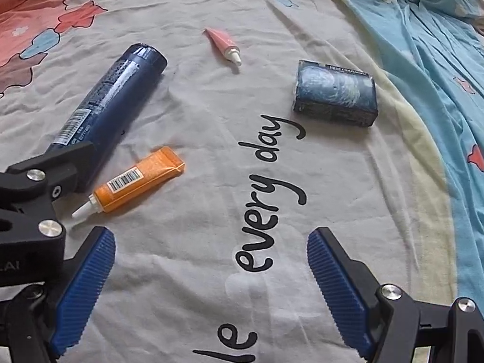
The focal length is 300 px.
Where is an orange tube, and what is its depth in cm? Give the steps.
Position in the image: (160, 165)
Endpoints: (79, 217), (178, 156)
Apparent span = sqrt((178 - 79)^2 + (217 - 156)^2) = 116 px
Actual span: about 7.2 cm
Distance from the camera = focal length * actual span / apparent span = 300 * 7.2 / 116 = 18.6 cm
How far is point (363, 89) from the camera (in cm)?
19.7
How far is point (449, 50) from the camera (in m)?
0.277
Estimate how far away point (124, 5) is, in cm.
34.9
